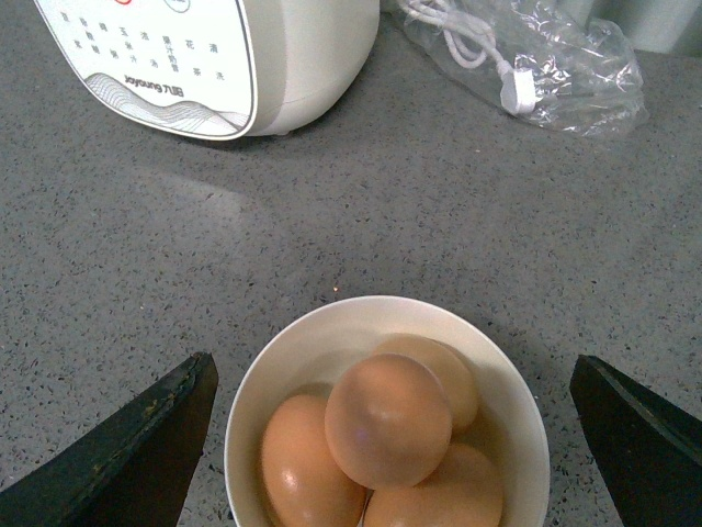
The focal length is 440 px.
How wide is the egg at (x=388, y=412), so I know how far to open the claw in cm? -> Just about 4.1 centimeters.
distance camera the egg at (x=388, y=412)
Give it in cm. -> Looks like 12.8 centimeters.
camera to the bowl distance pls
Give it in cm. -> 19.6 centimeters, roughly.
